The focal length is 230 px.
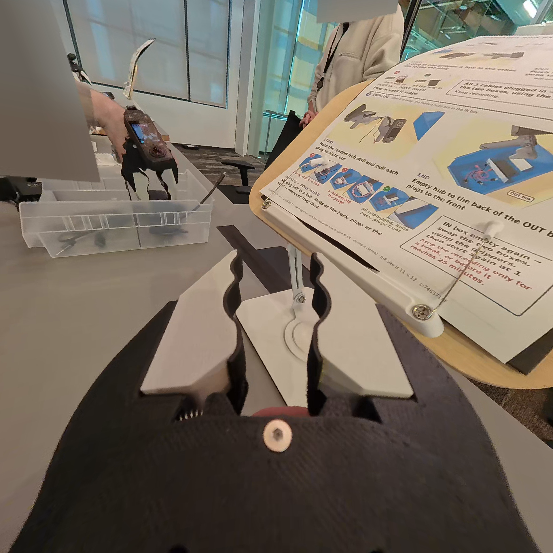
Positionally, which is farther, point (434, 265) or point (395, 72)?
point (395, 72)

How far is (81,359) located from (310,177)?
1.125ft

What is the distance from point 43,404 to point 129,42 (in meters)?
5.266

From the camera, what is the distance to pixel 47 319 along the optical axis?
0.302 metres

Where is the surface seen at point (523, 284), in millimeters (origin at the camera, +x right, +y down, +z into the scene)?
(153, 5, 144)

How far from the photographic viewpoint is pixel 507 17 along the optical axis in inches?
118.79

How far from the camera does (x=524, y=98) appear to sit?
206 millimetres

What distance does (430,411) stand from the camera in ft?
0.191

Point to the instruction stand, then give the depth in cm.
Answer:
[268,323], 35.8 cm

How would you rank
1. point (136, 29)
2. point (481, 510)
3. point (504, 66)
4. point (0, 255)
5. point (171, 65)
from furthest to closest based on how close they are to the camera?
point (171, 65) > point (136, 29) > point (0, 255) > point (504, 66) > point (481, 510)

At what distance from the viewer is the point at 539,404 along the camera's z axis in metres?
1.223

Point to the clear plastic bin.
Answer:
[113,221]

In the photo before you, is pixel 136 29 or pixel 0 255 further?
pixel 136 29

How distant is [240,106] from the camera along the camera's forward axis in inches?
181.74

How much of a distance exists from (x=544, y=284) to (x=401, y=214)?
0.105 m

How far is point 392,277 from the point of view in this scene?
0.178m

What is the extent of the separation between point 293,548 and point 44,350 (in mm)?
360

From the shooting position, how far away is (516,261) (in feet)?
0.511

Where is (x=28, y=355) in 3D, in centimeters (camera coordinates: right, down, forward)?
(-28.0, 8.9, 26.2)
